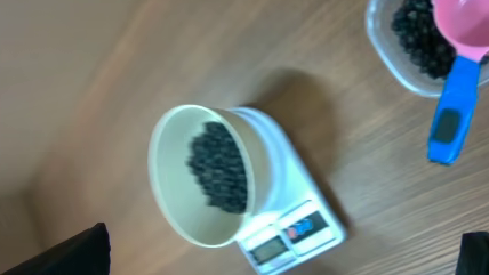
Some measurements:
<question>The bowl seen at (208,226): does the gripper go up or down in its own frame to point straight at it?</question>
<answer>down</answer>
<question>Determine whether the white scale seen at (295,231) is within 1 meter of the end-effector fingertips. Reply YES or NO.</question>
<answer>YES</answer>
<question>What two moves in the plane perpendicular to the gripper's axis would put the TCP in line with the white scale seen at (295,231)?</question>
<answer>right 0.5 centimeters / down 25.4 centimeters</answer>
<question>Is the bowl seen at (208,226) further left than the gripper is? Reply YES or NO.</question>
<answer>YES</answer>
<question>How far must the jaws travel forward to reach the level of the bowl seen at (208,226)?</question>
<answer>approximately 29.0 centimeters</answer>
